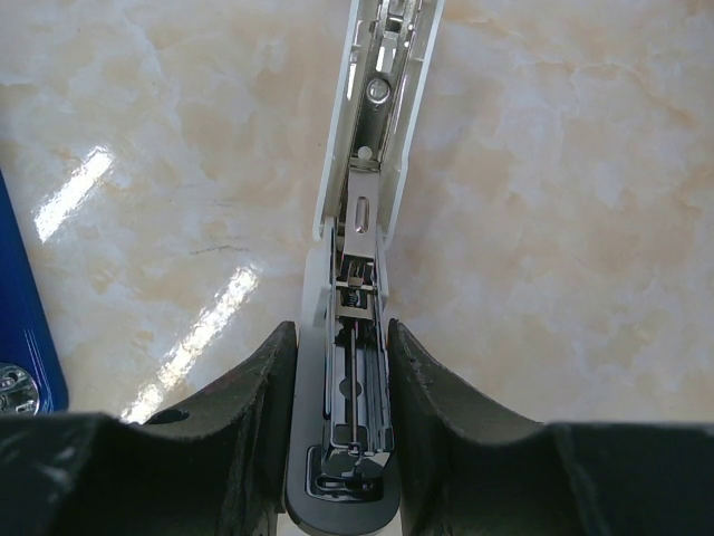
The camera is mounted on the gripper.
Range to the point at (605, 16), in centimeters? ~20.2 cm.
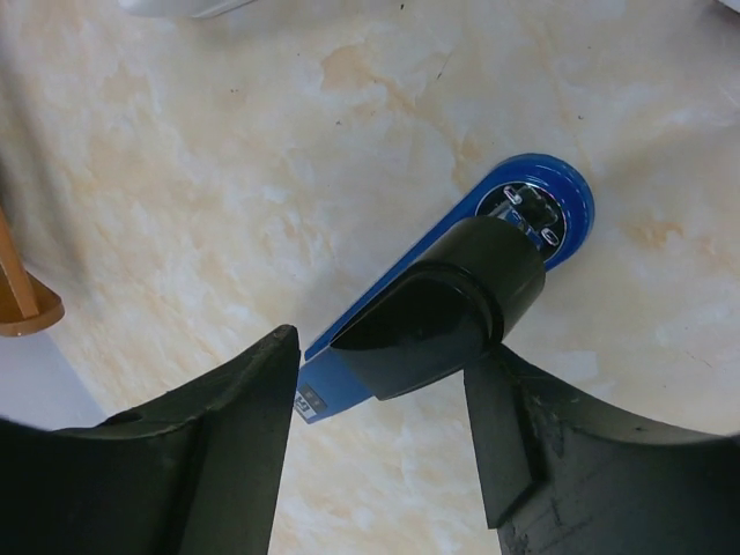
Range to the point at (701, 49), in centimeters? ~10.9 cm.
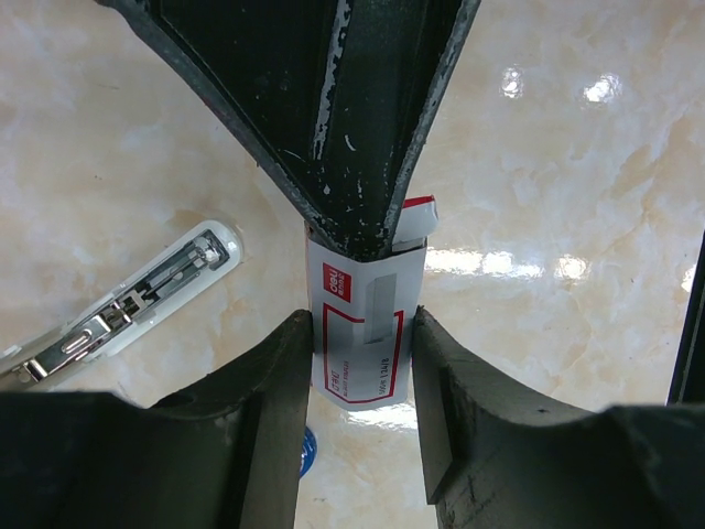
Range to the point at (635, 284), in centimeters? ~23.2 cm.
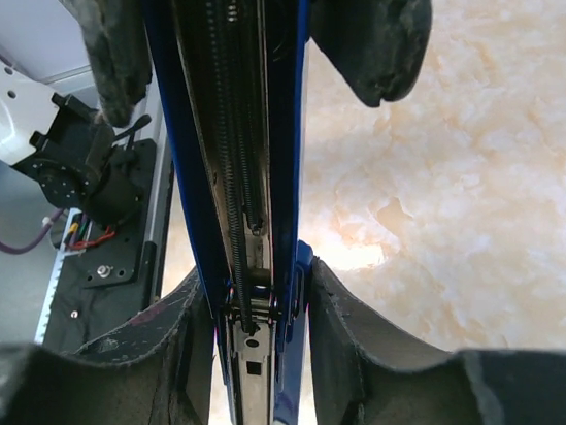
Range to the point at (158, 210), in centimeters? ~47.1 cm.
